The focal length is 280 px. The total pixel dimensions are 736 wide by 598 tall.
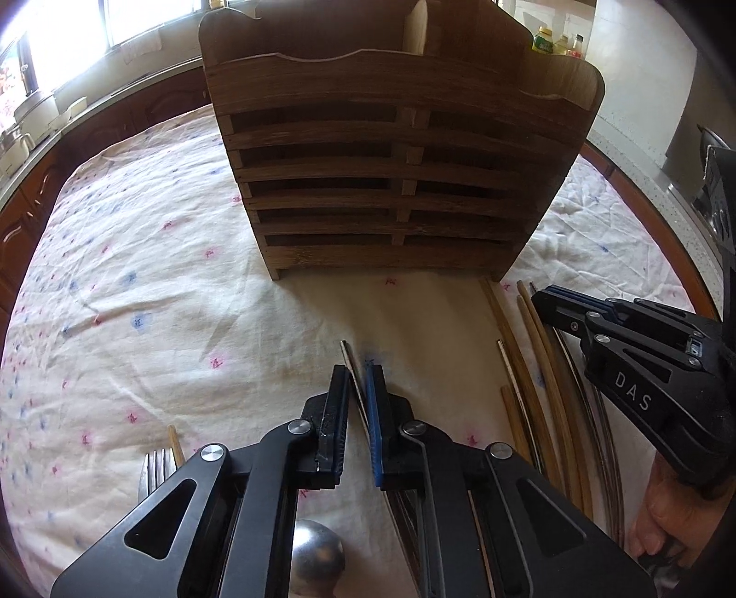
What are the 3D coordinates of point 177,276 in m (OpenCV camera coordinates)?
(-0.110, -0.016, 0.153)

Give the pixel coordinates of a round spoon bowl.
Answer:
(318, 556)

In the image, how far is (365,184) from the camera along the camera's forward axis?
10.9 cm

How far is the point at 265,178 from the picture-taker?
10.0cm

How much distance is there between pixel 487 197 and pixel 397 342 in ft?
0.265

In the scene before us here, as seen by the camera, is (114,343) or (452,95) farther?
(114,343)

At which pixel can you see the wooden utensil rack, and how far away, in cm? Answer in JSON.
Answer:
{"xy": [391, 152], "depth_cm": 9.4}

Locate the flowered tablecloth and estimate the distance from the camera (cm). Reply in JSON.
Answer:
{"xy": [137, 285], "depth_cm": 14.9}

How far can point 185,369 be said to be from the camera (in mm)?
123

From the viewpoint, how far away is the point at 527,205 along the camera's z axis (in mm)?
111

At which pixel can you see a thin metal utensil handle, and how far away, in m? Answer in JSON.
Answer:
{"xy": [345, 356], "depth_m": 0.131}

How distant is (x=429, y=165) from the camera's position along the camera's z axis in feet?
0.320

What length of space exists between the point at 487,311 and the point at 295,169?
122 mm

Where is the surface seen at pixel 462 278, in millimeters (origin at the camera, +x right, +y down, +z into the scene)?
(64, -14, 157)

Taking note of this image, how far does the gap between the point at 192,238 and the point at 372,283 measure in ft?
0.419

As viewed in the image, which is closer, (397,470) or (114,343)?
(397,470)

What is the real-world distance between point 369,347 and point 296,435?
2.66 inches

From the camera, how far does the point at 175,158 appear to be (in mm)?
237

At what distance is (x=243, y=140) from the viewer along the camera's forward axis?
85mm

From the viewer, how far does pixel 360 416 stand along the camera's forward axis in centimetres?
11.6

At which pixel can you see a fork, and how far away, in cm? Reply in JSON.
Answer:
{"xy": [156, 468], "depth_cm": 9.3}

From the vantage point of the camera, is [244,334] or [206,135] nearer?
[244,334]
